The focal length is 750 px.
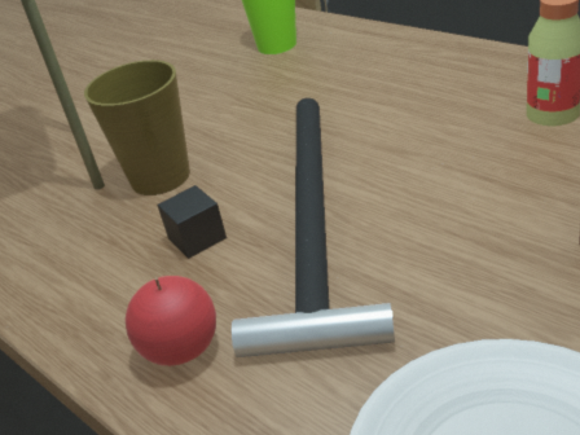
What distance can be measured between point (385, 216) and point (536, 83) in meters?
0.19

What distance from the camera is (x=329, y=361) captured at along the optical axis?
51.2 centimetres

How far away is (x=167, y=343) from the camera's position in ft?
1.63

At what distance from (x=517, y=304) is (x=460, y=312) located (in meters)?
0.04

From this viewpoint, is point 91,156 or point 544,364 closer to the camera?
point 544,364

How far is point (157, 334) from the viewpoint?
49.5 centimetres

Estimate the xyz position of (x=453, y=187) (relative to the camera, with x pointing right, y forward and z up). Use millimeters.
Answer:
(140, 649, 26)

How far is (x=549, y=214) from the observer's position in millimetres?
600

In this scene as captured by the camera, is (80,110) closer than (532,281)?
No

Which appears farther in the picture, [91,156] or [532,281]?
[91,156]

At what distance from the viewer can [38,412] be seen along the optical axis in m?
1.72

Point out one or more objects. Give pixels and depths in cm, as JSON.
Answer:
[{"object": "hammer", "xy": [311, 271], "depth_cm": 55.2}, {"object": "cup", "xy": [269, 5], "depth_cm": 88.3}, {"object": "bottle", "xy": [556, 61], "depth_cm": 66.1}]

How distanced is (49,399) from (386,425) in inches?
57.96

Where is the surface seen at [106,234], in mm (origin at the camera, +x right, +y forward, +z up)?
(-168, 677, -16)

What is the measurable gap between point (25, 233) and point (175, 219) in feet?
0.60

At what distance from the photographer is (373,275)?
22.67 inches

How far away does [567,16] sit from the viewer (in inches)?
25.39

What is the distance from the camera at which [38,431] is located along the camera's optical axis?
1.67 m
